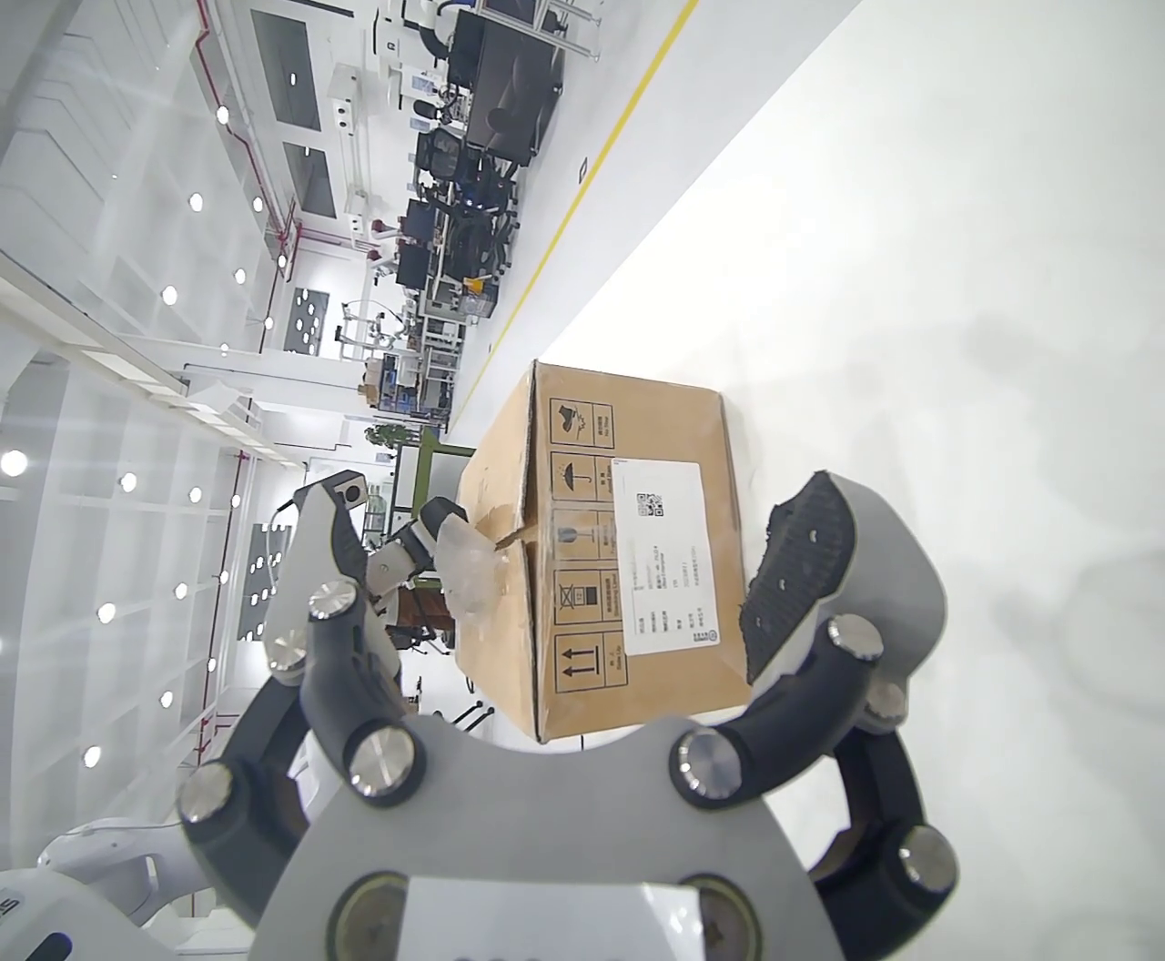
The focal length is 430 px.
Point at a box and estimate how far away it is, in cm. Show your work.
Location: (636, 557)
Edge pixels: (591, 371), (604, 728)
Size in the image = sqrt((604 - 591)**2 + (728 - 371)**2) = 357 px
Physical size ~ 23.4 cm
Depth = focal length * physical size / size in the image = 430 * 23.4 / 357 = 28.2 cm
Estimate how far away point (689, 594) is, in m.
0.300
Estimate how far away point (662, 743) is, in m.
0.060
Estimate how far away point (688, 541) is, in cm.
30.8
